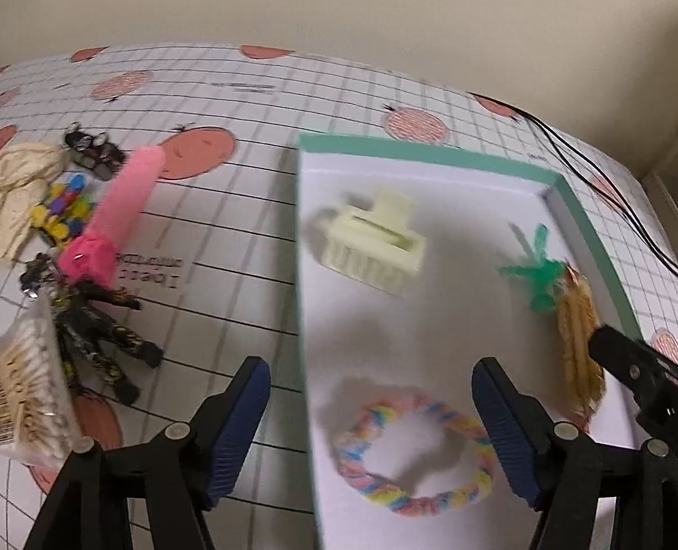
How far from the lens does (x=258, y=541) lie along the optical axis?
119 mm

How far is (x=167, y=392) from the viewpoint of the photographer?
150 millimetres

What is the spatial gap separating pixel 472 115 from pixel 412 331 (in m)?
0.283

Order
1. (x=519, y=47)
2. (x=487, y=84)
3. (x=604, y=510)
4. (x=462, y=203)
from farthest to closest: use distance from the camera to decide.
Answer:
(x=487, y=84)
(x=519, y=47)
(x=462, y=203)
(x=604, y=510)

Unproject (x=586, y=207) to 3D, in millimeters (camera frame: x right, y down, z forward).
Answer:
(258, -72, 292)

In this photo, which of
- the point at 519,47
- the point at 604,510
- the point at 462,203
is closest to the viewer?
the point at 604,510

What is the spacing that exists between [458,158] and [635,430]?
25.0cm

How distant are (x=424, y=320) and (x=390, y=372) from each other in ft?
0.123

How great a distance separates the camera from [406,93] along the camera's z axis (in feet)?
1.108

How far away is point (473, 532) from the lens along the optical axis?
0.128m

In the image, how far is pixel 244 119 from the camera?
0.270 meters

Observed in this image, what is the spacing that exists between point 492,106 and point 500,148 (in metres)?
0.097

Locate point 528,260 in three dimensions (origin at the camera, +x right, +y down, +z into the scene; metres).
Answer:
(0.139, -0.010, 0.229)

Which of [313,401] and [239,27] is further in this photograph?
[239,27]

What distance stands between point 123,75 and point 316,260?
1.124ft

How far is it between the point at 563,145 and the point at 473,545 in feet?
1.452

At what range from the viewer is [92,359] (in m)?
0.130

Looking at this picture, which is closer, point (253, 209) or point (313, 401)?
point (313, 401)

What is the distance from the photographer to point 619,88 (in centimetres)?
33.0

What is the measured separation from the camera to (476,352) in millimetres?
184

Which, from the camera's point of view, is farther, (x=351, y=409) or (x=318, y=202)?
(x=318, y=202)

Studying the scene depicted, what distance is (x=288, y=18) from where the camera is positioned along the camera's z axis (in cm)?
34.8

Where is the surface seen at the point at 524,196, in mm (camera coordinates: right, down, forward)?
(163, -70, 271)
